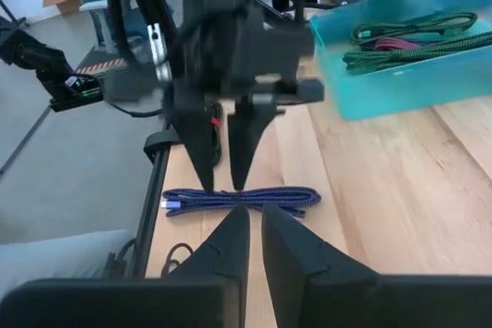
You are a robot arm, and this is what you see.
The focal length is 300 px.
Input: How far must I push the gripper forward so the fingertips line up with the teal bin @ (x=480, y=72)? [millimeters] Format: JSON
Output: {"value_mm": 232}
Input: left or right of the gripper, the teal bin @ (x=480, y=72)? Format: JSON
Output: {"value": "right"}
